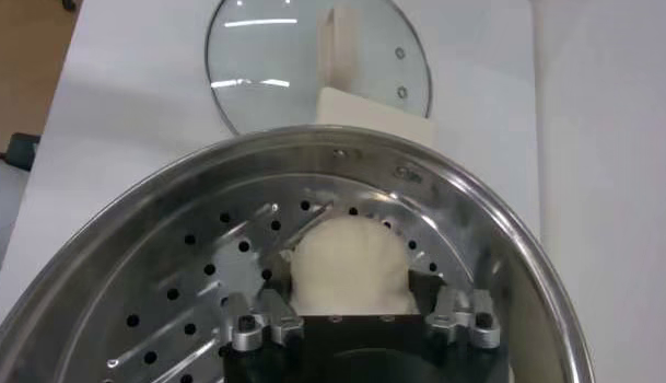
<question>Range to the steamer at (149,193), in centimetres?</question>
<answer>I'd estimate 16.1 cm.</answer>
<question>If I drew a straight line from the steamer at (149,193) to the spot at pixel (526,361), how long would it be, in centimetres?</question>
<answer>I'd say 24.7 cm.</answer>
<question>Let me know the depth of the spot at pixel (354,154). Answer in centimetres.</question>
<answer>Close to 22.7 cm.</answer>
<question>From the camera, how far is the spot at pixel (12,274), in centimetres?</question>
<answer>Roughly 31.7 cm from the viewpoint.</answer>
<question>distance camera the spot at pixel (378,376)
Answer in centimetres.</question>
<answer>I'd estimate 12.3 cm.</answer>
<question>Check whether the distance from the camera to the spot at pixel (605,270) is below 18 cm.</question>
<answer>No</answer>
